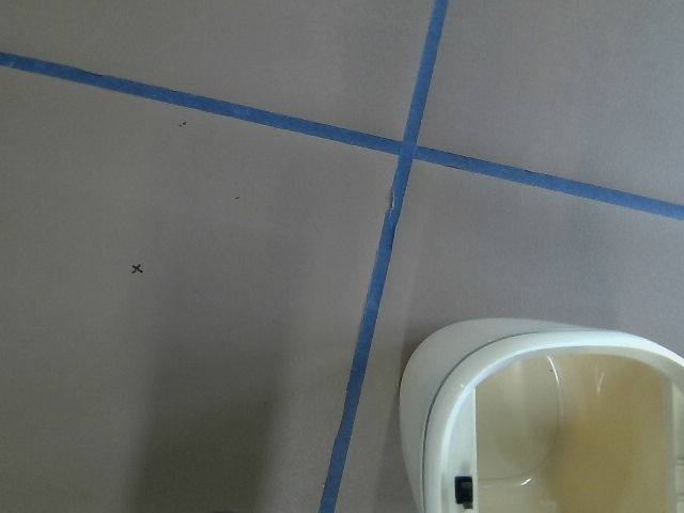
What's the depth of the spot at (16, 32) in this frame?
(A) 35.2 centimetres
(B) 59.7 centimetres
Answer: (A)
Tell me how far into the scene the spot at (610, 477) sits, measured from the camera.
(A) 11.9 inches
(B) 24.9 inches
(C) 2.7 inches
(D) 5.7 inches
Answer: (A)
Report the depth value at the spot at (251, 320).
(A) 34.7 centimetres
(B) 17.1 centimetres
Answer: (A)
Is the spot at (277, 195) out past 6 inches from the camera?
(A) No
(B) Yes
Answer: (B)
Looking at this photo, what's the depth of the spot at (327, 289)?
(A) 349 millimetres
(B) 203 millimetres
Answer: (A)
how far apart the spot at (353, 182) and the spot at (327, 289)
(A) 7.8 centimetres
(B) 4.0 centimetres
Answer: (A)
